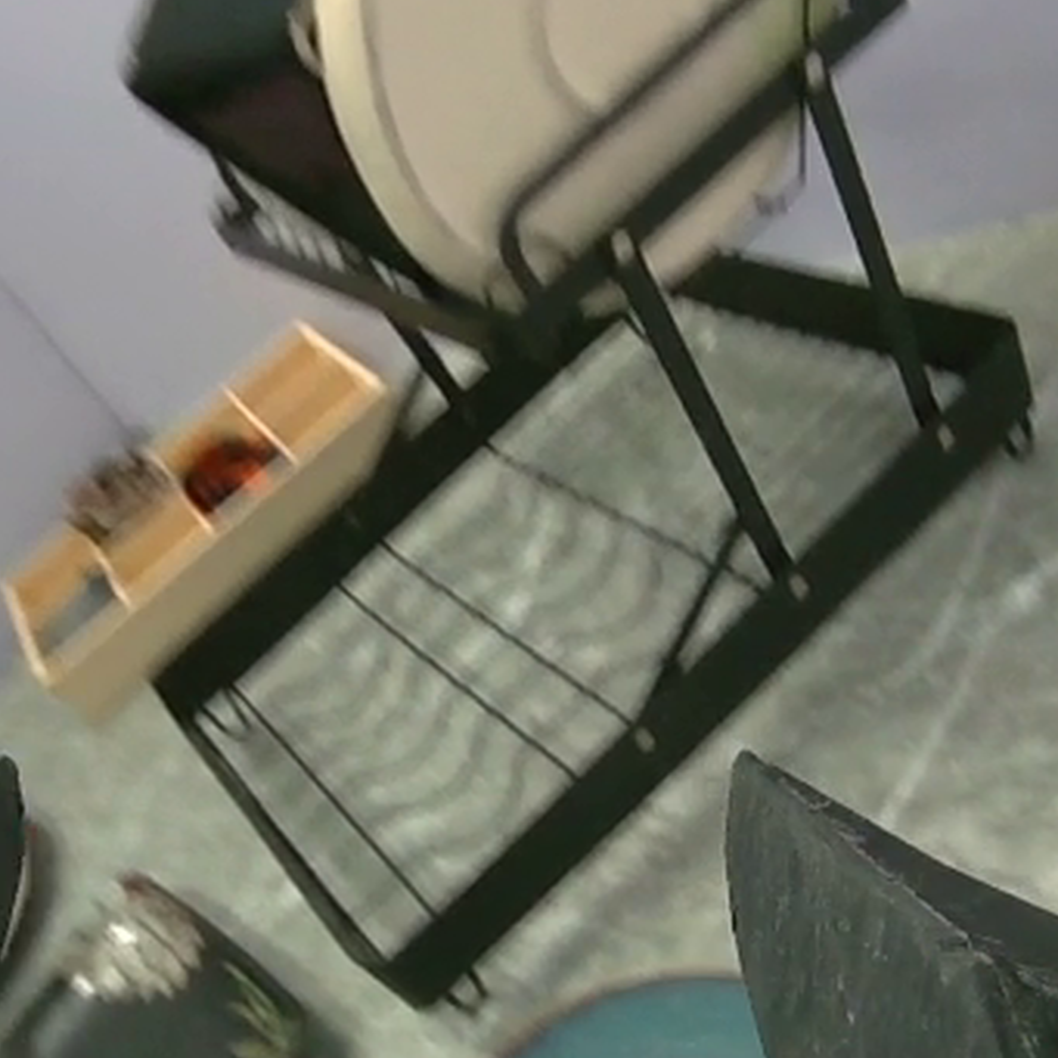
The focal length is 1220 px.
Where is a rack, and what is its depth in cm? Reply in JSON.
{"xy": [361, 581], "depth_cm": 76.8}
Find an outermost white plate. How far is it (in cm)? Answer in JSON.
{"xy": [485, 26], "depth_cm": 37.1}
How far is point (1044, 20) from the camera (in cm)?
60.3
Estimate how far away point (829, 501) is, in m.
0.618
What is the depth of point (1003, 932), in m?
0.090
